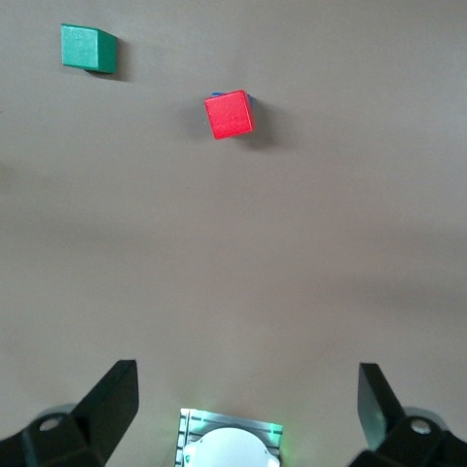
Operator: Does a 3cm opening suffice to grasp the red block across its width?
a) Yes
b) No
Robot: b
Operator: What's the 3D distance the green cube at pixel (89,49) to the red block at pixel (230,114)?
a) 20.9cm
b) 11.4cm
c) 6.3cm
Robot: a
